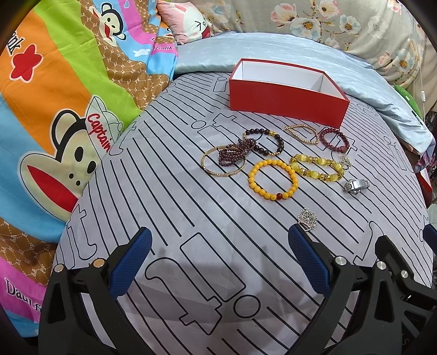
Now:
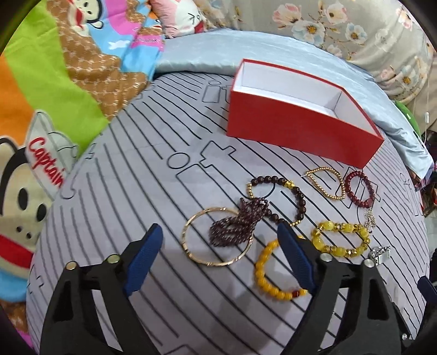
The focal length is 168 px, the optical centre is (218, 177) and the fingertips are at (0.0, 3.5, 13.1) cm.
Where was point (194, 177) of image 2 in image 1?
[209, 132]
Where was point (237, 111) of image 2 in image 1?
[235, 92]
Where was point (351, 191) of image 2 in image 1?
[325, 140]
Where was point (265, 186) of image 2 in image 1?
[255, 135]
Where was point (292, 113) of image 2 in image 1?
[276, 90]
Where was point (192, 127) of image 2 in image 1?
[207, 107]
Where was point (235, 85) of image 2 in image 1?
[233, 75]
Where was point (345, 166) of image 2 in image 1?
[321, 125]
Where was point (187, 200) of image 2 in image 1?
[204, 143]
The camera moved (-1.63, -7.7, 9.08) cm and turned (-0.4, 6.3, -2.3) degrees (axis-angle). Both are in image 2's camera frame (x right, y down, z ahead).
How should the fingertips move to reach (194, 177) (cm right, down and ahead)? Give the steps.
Same point in image 1: (209, 132)
Lens distortion: small
Corrected for the turn = (209, 132) rotated by (0.4, -6.3, 2.3) degrees = (192, 130)
Parallax in y = 130 - 177 = -47 px
Pixels from centre = 130 - 177 = -47 px
Depth = (focal length × move down - pixels from centre × move ahead) / parallax = (168 × (-7.7) - (-47) × 9.08) / (-47) = (-1293.6 - (-426.76)) / (-47) = -866.84 / (-47) = 18.4 cm
Right of the camera = (x - centre x) × depth / focal length = (194 - 218) × 18.4 / 168 = -2.6 cm
Down from the camera = (y - centre y) × depth / focal length = (177 - 177) × 18.4 / 168 = 0.0 cm
From the fingertips = (right, down, depth) - fingertips = (-2.6, 0.0, 18.4) - (0.0, 3.5, 13.1) = (-2.6, -3.5, 5.3) cm
Is that point where the fingertips would close? no
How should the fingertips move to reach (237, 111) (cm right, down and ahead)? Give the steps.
Same point in image 1: (235, 92)
Lens distortion: too large to triangulate
Depth ≈ 18.2 cm
Right of the camera ≈ 2.2 cm
Down from the camera ≈ -7.6 cm
From the fingertips = (right, down, depth) - fingertips = (2.2, -7.6, 18.2) - (0.0, 3.5, 13.1) = (2.2, -11.1, 5.1) cm
Is that point where the fingertips would close? no
